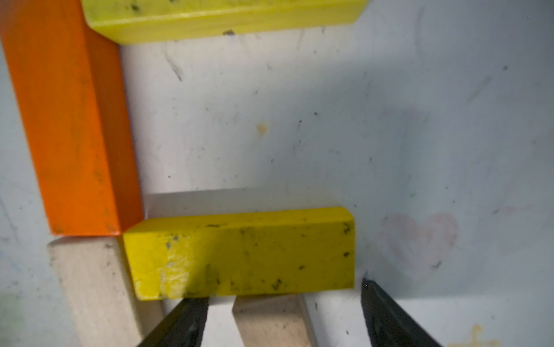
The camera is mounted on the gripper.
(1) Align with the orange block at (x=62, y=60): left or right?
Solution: Left.
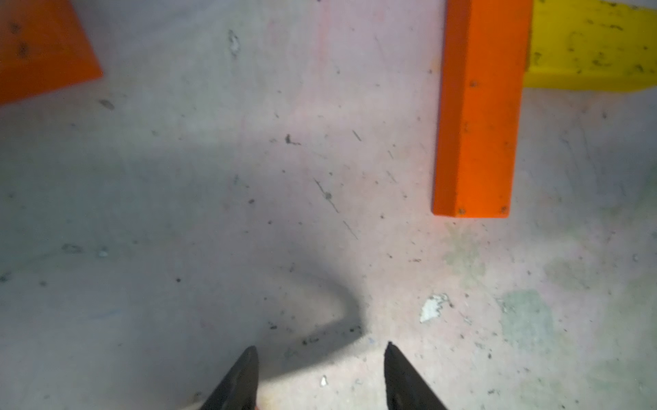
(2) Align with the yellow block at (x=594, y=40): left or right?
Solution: Right.
